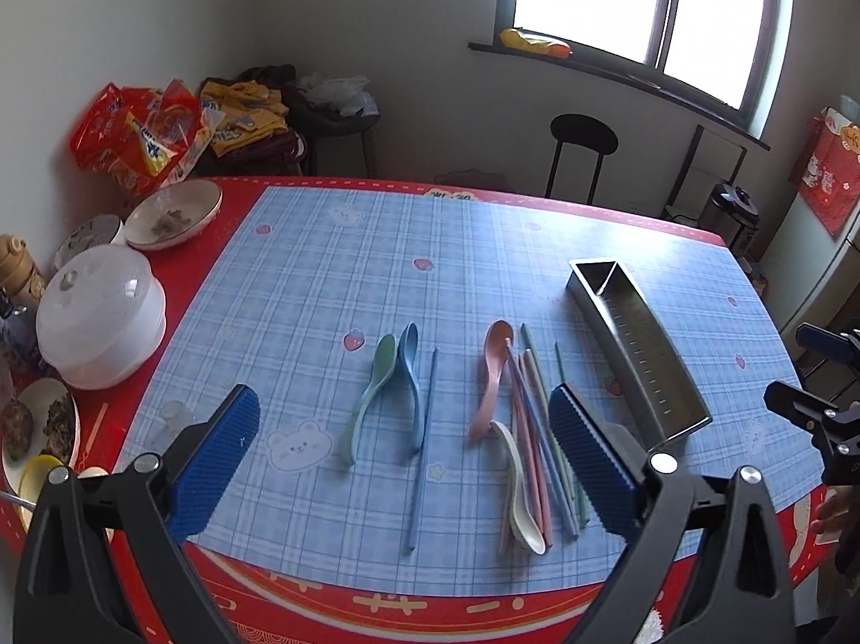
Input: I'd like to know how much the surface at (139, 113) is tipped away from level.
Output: 42 deg.
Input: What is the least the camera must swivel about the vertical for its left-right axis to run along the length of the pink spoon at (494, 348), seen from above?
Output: 72 deg.
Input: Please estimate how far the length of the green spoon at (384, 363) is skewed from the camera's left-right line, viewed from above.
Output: 77 deg.
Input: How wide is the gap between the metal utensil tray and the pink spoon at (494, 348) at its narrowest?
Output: 11.0 centimeters.
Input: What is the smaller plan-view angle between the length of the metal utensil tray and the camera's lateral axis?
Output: 77 deg.
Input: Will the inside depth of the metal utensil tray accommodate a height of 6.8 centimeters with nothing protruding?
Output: No.
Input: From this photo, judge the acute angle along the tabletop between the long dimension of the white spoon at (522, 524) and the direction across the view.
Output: 78 deg.
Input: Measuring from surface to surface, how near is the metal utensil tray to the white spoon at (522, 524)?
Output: 15.0 centimeters.
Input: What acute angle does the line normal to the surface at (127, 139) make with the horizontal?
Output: 36 deg.
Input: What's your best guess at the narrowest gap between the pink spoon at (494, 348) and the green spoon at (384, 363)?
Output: 9.3 centimeters.
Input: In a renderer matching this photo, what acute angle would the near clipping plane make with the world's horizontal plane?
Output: 39 deg.
